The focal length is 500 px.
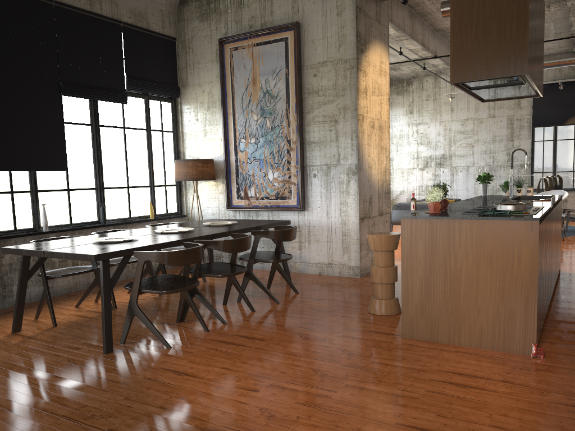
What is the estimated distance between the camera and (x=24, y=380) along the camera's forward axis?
4.32 meters

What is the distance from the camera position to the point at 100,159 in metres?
8.26

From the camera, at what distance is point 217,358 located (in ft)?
15.5

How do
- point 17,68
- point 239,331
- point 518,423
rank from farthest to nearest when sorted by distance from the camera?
point 17,68, point 239,331, point 518,423

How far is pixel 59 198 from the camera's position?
25.2ft

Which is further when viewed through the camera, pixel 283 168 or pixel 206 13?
pixel 206 13

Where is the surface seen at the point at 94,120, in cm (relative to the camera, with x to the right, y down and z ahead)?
(-316, -182, 813)

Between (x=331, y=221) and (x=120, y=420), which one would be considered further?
(x=331, y=221)

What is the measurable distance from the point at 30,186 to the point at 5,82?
145cm

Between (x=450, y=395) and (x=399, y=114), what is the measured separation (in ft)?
53.7

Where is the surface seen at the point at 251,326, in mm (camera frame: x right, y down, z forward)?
(-414, 1085, 5695)

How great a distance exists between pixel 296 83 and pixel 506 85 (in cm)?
400

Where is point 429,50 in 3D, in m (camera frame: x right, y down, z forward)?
(3.49, -4.47, 12.25)

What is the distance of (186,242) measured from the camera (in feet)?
18.5

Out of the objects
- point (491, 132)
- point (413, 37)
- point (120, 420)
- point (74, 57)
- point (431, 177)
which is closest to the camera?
point (120, 420)

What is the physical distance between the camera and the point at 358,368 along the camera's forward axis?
4.35 m

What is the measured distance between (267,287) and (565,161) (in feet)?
43.2

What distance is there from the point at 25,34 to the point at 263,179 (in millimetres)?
4189

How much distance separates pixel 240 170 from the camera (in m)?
9.11

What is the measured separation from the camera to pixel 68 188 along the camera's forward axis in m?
7.79

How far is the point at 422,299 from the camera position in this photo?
497 centimetres

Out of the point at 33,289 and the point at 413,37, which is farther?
the point at 413,37

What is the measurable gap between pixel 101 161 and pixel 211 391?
5.53 m
